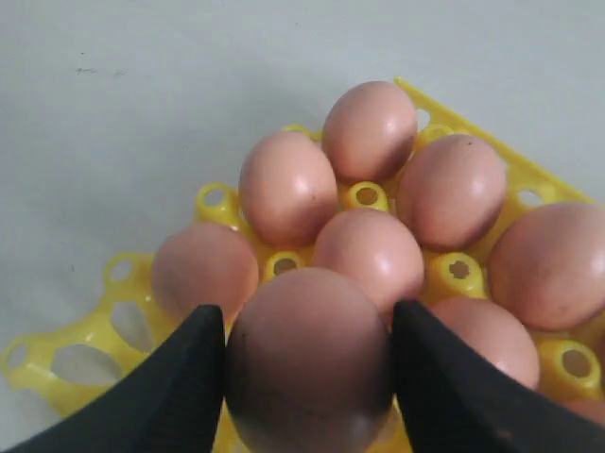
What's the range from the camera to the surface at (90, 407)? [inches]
approx. 2.9 inches
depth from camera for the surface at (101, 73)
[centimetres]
approx. 31.1 centimetres
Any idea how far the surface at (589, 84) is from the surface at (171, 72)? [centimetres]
approx. 25.9 centimetres
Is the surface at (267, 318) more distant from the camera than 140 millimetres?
no
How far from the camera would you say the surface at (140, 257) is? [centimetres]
approx. 19.3 centimetres
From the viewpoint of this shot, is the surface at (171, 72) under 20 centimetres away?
no
